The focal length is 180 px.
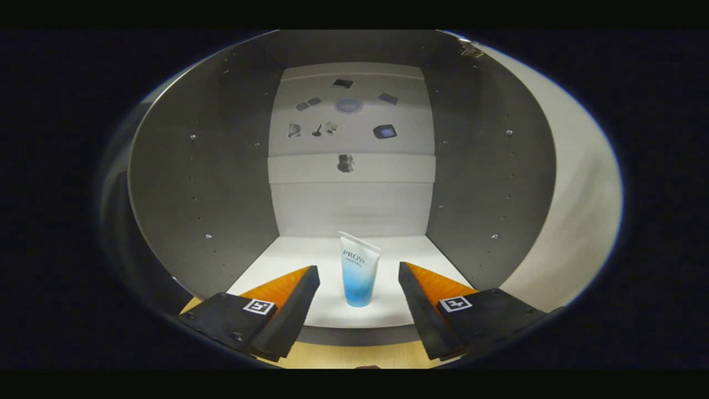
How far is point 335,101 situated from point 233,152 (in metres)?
0.275

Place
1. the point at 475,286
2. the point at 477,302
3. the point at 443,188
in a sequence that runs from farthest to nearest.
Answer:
the point at 443,188 > the point at 475,286 > the point at 477,302

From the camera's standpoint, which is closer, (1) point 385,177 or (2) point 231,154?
(2) point 231,154

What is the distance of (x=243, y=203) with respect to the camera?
311 millimetres

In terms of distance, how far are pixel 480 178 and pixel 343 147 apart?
0.308 metres

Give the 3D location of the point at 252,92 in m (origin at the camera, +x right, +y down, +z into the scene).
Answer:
(-0.230, -0.284, 0.264)

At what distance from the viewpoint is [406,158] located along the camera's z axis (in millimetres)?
410

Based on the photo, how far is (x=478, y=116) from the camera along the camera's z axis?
0.643ft

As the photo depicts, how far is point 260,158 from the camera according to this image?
0.366 metres

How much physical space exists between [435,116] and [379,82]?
17.3cm

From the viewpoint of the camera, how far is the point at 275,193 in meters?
0.431

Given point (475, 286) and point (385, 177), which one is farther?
point (385, 177)

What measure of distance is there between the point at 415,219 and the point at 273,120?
1.541ft

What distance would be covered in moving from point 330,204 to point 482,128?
37.5 cm

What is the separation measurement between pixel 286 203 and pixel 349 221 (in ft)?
0.568

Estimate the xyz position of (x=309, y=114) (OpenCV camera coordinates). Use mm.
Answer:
(-120, -261, 382)

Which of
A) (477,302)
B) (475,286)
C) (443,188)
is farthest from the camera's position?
(443,188)

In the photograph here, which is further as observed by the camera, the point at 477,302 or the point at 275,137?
the point at 275,137

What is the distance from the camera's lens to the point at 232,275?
249mm

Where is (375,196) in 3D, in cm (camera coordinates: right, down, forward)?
(4.2, -2.9, 44.2)

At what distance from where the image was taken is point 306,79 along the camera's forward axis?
0.348 m

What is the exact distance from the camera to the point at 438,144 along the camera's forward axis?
14.20 inches

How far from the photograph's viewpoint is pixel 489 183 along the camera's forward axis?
0.202 metres
